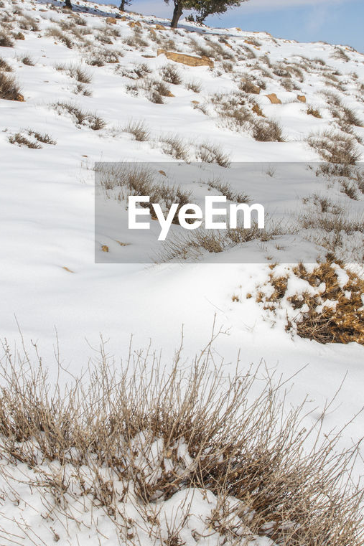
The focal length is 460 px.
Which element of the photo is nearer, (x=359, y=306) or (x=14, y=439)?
(x=14, y=439)

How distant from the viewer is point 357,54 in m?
31.1

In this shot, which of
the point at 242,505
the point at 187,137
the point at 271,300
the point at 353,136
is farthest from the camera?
the point at 353,136

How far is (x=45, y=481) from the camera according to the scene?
1.63 metres

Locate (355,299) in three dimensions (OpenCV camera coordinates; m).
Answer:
(1.23, 0.17, 3.32)

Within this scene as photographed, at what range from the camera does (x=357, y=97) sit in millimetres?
16594

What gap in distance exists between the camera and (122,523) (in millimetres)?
1500

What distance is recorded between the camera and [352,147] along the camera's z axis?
1033 centimetres

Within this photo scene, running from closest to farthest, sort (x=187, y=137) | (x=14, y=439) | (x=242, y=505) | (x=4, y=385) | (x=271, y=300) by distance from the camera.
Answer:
(x=242, y=505) → (x=14, y=439) → (x=4, y=385) → (x=271, y=300) → (x=187, y=137)

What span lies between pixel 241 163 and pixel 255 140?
5.85 feet

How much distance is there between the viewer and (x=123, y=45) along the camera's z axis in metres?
16.6

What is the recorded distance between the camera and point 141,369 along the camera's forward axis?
2633mm

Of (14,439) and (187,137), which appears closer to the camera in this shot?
(14,439)

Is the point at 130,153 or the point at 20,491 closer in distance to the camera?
the point at 20,491

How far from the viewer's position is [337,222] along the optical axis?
17.0 ft

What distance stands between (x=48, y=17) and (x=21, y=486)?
21.7 metres

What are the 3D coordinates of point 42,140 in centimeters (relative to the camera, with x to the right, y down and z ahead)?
(-228, -218, 736)

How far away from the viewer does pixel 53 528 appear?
149cm

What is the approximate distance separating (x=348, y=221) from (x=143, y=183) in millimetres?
2715

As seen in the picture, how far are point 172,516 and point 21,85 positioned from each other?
10.3m

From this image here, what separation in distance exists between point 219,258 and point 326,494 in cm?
250

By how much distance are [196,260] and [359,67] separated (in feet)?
86.6

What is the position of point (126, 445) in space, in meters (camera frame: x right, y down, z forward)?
(-0.20, 0.60, 1.73)
